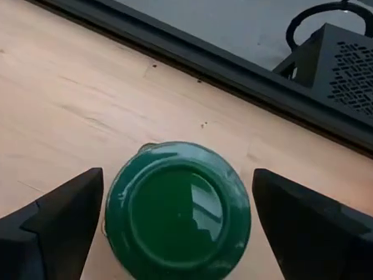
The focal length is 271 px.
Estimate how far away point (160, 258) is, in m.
0.080
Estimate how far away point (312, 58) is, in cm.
54.8
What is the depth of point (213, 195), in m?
0.083
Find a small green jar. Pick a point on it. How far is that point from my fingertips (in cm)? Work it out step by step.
Where the fingertips would meet: pixel (178, 177), depth: about 10.9 cm
Small green jar: pixel (177, 209), depth: about 8.2 cm
Forward = object depth - fingertip depth = 8.2 - 10.9 = -2.7 cm
Right of the fingertips: about -0.3 cm
Down from the fingertips: about 0.5 cm
Total distance = sqrt(forward^2 + right^2 + down^2) = sqrt((-2.7)^2 + (-0.3)^2 + 0.5^2) = 2.8 cm
